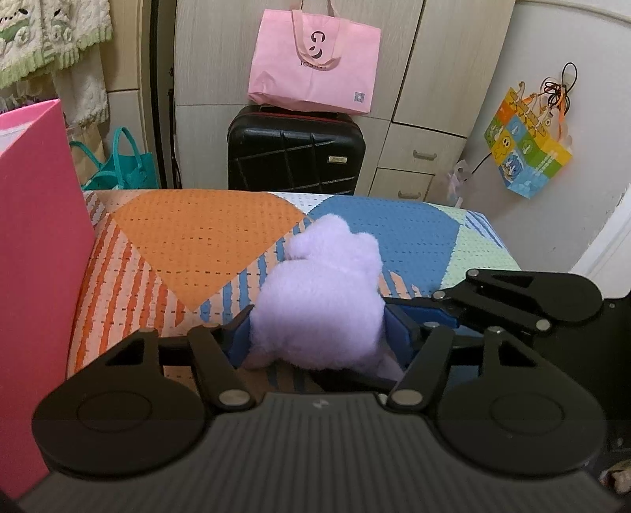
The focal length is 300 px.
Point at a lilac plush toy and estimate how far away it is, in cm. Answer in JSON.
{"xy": [320, 292], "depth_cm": 12.9}
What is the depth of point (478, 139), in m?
0.93
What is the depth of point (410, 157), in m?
1.01
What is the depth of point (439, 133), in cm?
94.7
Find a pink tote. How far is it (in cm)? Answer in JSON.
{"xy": [316, 59], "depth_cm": 62.2}
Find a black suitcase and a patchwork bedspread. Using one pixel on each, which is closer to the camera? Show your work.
Black suitcase: pixel (296, 154), depth ~ 69.0 cm
Patchwork bedspread: pixel (197, 237), depth ~ 19.8 cm
Compare the depths: 19.8 < 69.0
Closer to the camera: patchwork bedspread
